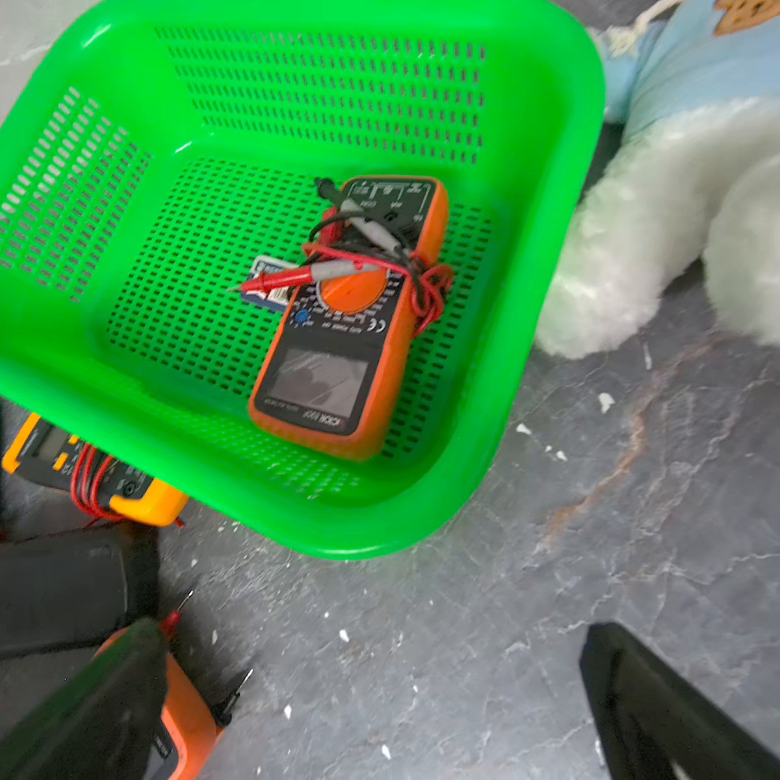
[request] Taking x to grow rightward, would the offset dx = x_object - x_centre for the black case near (57, 591) be positive or negative?
[reply] negative
[request] Looking at this photo's reflection in a mirror, which side of the picture is the black case near (57, 591) on, right or left?
[reply] right
